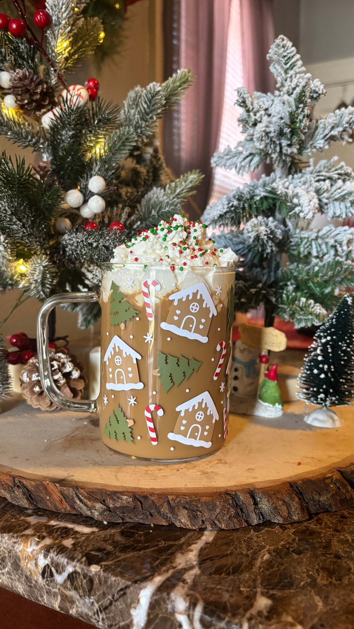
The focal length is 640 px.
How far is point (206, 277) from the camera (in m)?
0.405
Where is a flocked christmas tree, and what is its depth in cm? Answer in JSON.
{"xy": [330, 366], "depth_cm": 47.3}
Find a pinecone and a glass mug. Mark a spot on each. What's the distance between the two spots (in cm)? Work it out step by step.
Pinecone: pixel (60, 377), depth ≈ 49.7 cm
Glass mug: pixel (158, 359), depth ≈ 40.5 cm
Offset in the image plane ≈ 8.2 cm
Depth offset = 49.7 - 40.5 = 9.2 cm
Distance = sqrt(offset in the image plane^2 + depth offset^2) = sqrt(8.2^2 + 9.2^2) = 12.3 cm
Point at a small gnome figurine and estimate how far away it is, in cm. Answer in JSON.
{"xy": [269, 396], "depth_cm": 50.0}
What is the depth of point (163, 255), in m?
0.402
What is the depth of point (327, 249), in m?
0.494
